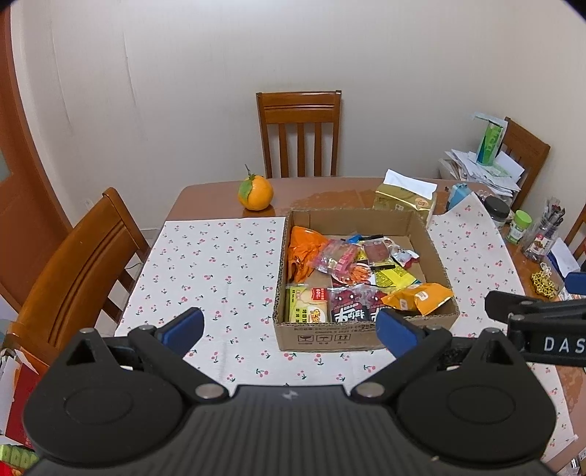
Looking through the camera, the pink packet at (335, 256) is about 44.2 centimeters away.
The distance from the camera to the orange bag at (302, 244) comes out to 47.2 centimeters.
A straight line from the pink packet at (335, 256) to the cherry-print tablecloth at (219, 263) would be 21.6 centimeters long.
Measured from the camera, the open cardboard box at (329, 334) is 32.9 centimeters away.
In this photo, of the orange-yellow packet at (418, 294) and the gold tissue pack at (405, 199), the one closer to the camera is the orange-yellow packet.
